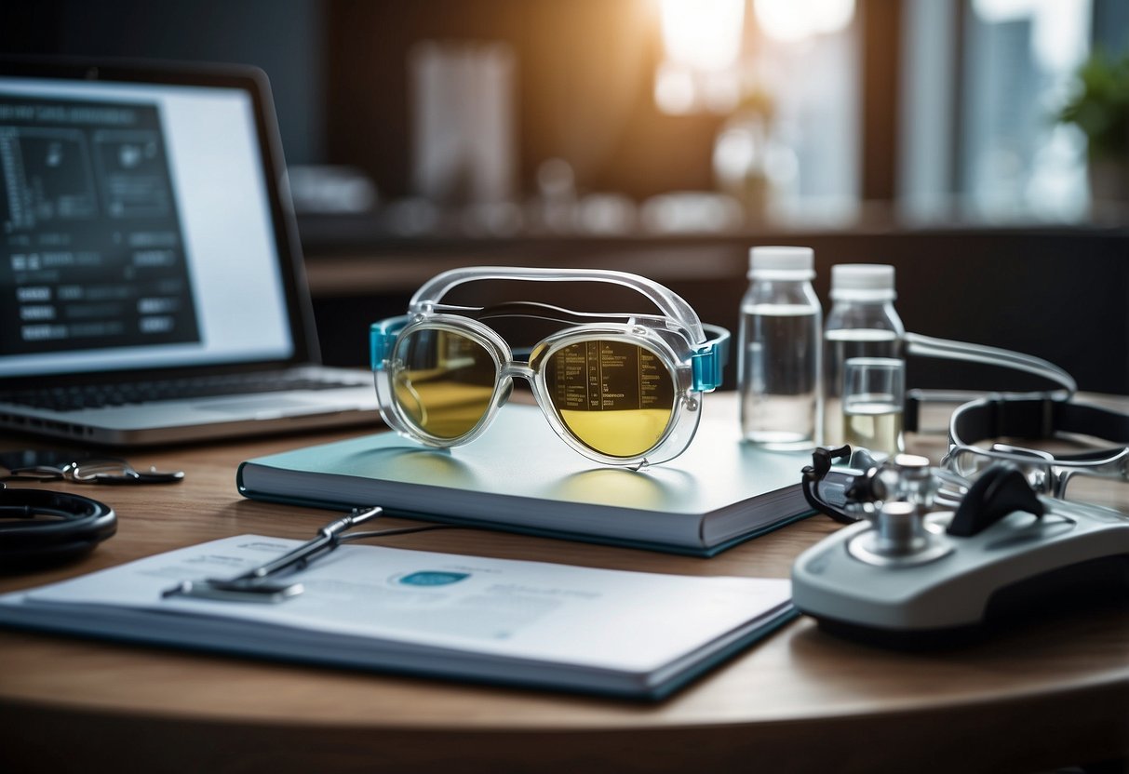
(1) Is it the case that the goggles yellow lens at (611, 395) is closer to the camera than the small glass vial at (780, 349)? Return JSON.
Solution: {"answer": true}
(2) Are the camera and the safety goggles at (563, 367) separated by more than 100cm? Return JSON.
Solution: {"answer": false}
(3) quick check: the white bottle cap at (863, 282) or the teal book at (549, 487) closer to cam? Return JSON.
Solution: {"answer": "teal book"}
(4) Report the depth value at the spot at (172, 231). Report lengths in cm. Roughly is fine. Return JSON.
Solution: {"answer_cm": 115}
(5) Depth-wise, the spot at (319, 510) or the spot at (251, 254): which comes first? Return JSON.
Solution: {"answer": "spot at (319, 510)"}
